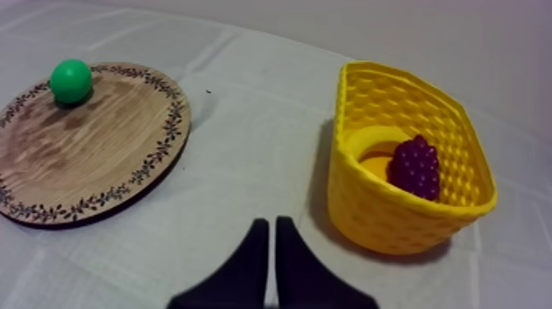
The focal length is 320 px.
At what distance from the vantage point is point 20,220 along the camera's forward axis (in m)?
0.236

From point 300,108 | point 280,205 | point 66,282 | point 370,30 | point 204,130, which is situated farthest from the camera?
point 370,30

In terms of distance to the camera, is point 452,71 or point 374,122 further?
point 452,71

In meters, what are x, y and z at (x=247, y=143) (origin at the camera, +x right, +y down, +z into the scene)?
(-0.046, -0.015, 0.391)

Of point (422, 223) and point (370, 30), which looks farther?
point (370, 30)

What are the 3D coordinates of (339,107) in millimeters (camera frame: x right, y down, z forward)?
(52, -46, 300)

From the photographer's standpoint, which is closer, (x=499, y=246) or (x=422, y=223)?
(x=422, y=223)

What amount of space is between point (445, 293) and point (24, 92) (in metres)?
0.633

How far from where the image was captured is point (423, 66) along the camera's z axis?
23.38 inches

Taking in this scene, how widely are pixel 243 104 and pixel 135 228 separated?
234mm

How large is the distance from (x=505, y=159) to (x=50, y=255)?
693mm

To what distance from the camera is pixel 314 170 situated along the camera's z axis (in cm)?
38.1

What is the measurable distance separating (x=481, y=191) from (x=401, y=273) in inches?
4.78

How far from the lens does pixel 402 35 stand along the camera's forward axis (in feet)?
1.872

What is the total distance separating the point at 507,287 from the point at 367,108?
0.994 feet

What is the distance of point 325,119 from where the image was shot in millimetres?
454

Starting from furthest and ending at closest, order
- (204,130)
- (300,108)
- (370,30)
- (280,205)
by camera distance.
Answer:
(370,30), (300,108), (204,130), (280,205)

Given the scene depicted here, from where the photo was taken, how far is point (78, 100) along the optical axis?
37.4 cm

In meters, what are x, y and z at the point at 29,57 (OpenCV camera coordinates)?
(-0.480, -0.184, 0.438)

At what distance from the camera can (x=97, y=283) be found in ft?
0.752

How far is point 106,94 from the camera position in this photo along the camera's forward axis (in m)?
0.402

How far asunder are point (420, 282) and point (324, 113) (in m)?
0.271

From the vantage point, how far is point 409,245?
286 mm
